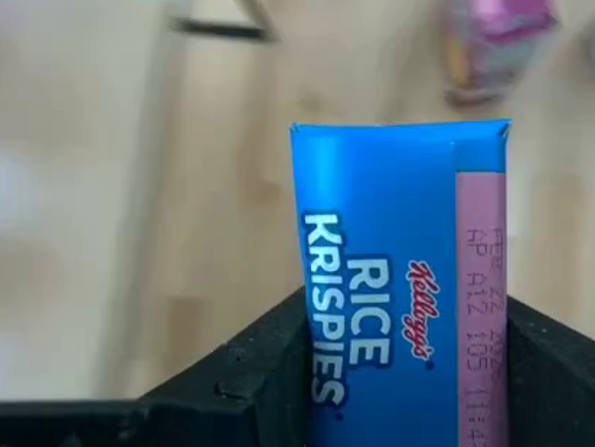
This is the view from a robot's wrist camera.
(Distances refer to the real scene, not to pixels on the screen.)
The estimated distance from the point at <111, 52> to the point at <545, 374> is 17 inches.
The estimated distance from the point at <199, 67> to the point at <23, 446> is 15 inches.
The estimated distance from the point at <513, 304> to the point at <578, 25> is 14 inches.
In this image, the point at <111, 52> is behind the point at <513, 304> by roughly 13 inches.
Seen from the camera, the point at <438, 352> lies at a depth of 3 inches.
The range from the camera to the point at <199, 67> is 15 inches.
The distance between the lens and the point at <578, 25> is 13 inches.
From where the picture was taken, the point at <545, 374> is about 3 inches away.
